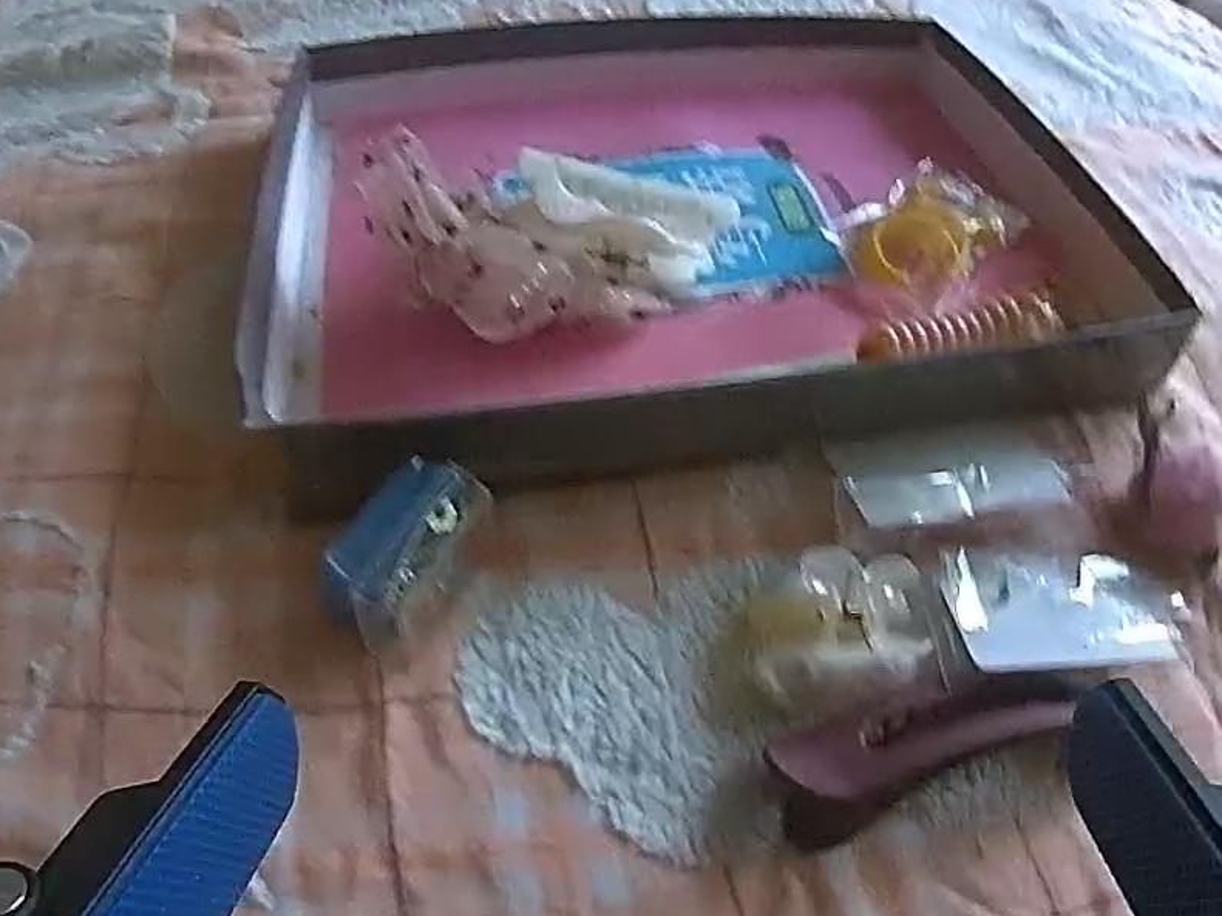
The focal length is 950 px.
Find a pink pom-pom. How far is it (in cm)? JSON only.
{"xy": [1190, 487], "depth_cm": 25.9}
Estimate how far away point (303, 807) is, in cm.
20.1
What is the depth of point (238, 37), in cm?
43.4
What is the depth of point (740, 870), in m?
0.207
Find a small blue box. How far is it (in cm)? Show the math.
Pixel: (402, 552)
Edges: (340, 619), (455, 465)
Apparent span = √((455 - 340)² + (619 - 465)²) = 192 px
True span ≈ 4.7 cm
Distance from the camera = focal length · true span / apparent span = 950 · 4.7 / 192 = 23.3 cm
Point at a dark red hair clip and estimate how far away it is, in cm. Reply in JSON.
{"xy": [912, 757], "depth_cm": 20.7}
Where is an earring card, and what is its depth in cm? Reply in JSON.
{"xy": [1066, 618], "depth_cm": 24.4}
